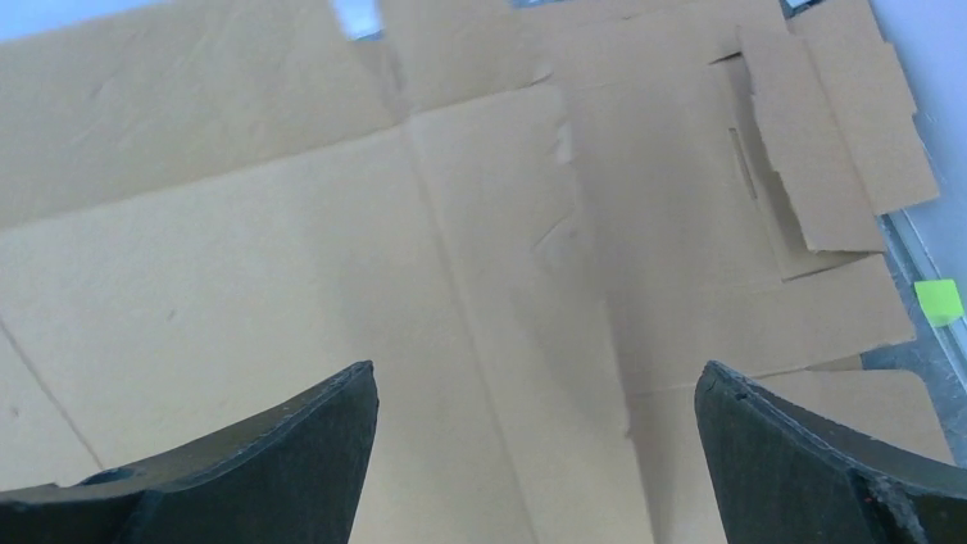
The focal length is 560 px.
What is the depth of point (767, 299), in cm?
34.3
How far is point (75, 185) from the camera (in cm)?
20.5
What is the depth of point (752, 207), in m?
0.37
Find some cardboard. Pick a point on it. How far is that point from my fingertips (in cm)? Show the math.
Where the fingertips would meet: at (535, 372), depth ≈ 15.0 cm
Cardboard: at (296, 234), depth ≈ 21.4 cm
Forward = object depth − fingertip depth = 21.4 − 15.0 = 6.4 cm
Right of the fingertips ≈ -9.3 cm
Down from the fingertips ≈ -4.6 cm
Straight-line distance = √(forward² + right² + down²) = √(6.4² + (-9.3)² + (-4.6)²) = 12.2 cm
